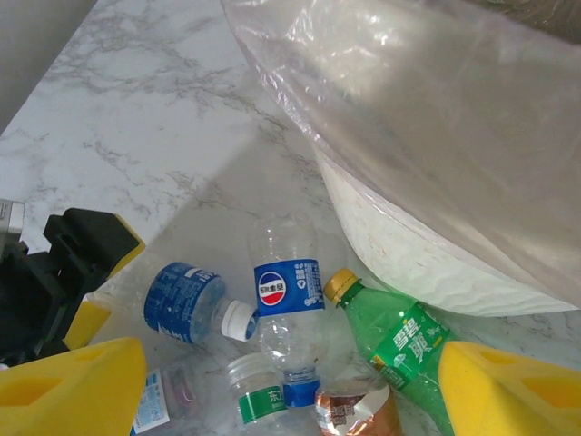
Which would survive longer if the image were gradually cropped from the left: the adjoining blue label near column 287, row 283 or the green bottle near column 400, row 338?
The green bottle.
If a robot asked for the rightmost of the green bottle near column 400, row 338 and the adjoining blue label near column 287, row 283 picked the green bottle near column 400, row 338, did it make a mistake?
No.
